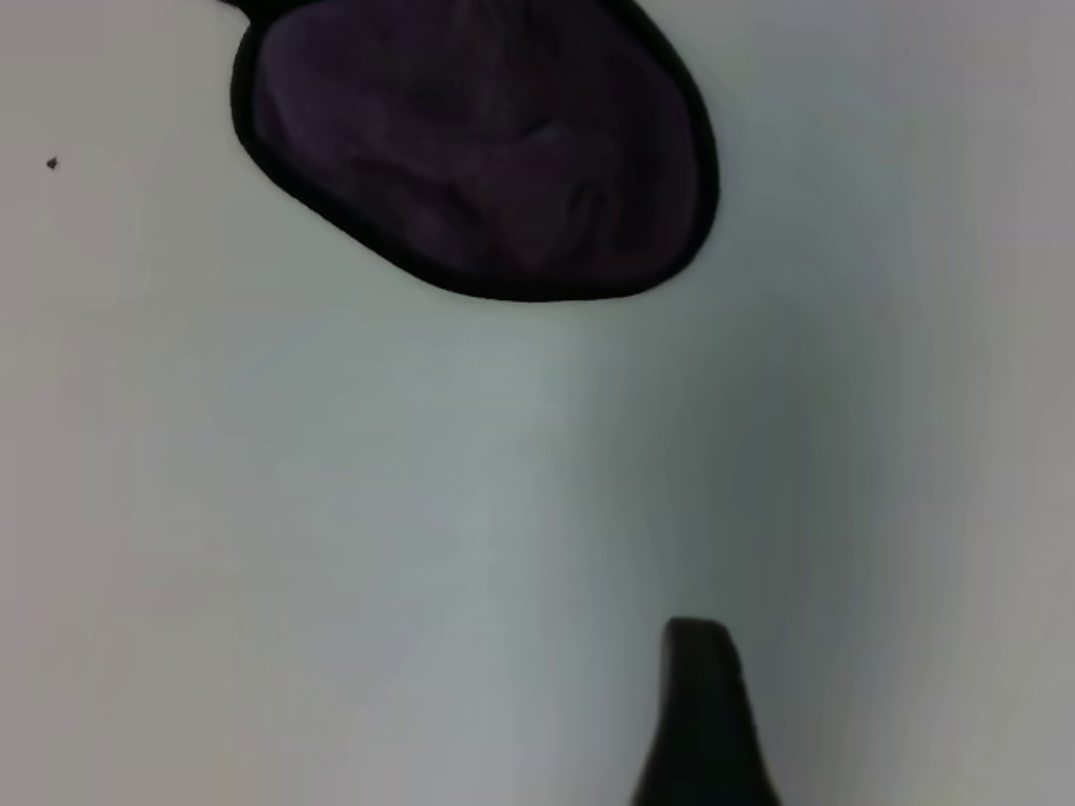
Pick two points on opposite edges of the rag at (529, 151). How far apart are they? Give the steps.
Actual size ≈ 16.1 cm
Endpoints: (247, 151), (714, 151)
Size in pixels = 714 − 247 = 467 px
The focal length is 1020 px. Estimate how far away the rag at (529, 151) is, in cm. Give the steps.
Depth = focal length × actual size / size in pixels = 1020 × 16.1 / 467 = 35.2 cm
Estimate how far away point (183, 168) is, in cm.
35.9
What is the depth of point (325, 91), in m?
0.346
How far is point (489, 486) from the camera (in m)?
0.358
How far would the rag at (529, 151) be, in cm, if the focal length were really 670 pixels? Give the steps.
Depth = focal length × actual size / size in pixels = 670 × 16.1 / 467 = 23.1 cm
